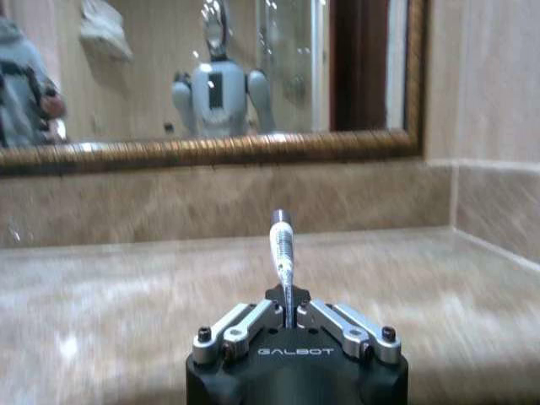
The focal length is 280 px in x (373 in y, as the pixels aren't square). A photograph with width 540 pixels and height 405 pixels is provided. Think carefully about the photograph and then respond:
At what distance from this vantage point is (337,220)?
65.0 centimetres

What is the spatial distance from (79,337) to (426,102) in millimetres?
719

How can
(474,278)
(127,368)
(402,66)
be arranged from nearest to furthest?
(127,368) < (474,278) < (402,66)

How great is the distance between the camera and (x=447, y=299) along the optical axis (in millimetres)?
381

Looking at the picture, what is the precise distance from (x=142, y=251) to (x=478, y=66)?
776 millimetres

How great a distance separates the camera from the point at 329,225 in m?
0.65

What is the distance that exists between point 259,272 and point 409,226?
1.326 feet

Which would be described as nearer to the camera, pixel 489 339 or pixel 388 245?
pixel 489 339

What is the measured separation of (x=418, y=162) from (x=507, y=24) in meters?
0.24

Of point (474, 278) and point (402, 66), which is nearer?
point (474, 278)

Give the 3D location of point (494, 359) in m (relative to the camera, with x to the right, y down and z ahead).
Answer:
(0.225, 0.115, 0.278)

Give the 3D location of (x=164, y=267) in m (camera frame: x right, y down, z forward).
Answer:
(-0.199, 0.083, 0.510)

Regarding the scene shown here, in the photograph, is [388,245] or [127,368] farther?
[388,245]

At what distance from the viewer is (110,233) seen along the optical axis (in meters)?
0.64

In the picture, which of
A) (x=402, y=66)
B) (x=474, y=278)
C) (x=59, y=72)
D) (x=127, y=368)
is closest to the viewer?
(x=127, y=368)

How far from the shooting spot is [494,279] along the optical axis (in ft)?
1.40

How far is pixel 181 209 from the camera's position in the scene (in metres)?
0.63

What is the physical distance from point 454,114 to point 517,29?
0.552 feet

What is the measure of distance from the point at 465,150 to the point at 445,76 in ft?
0.44

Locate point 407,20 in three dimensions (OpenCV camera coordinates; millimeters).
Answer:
(298, -311, 603)

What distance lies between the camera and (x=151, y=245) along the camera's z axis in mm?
622

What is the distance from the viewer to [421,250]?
1.776 ft

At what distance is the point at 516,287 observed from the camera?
405 mm
